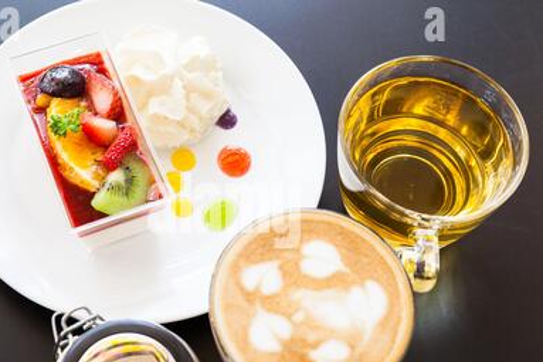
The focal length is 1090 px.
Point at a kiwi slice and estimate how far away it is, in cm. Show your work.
Position in the image: (124, 186)
Opposite edges: (101, 212), (145, 163)
Size in the image = sqrt((145 - 101)**2 + (212 - 163)**2) = 66 px
Actual size ~ 3.1 cm
Depth = focal length * actual size / size in the image = 1090 * 3.1 / 66 = 51.2 cm
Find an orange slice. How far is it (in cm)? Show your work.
Position in the image: (75, 149)
Opposite edges: (54, 98), (92, 192)
Size in the image = sqrt((92 - 54)**2 + (192 - 98)**2) = 101 px
Actual size ~ 4.9 cm
Depth = focal length * actual size / size in the image = 1090 * 4.9 / 101 = 52.9 cm
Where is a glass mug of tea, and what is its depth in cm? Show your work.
Position in the image: (428, 156)
Opposite edges: (414, 287), (445, 60)
Size in the image = sqrt((445 - 414)**2 + (287 - 60)**2) = 229 px
Actual size ~ 10.7 cm
Depth = focal length * actual size / size in the image = 1090 * 10.7 / 229 = 50.9 cm
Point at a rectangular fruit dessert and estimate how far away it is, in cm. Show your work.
Position in the image: (92, 144)
Opposite edges: (51, 47), (131, 233)
Size in the image = sqrt((131 - 51)**2 + (233 - 47)**2) = 202 px
Actual size ~ 9.8 cm
Depth = focal length * actual size / size in the image = 1090 * 9.8 / 202 = 52.9 cm
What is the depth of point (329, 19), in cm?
58.2
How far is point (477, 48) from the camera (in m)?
0.575
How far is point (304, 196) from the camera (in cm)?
52.9
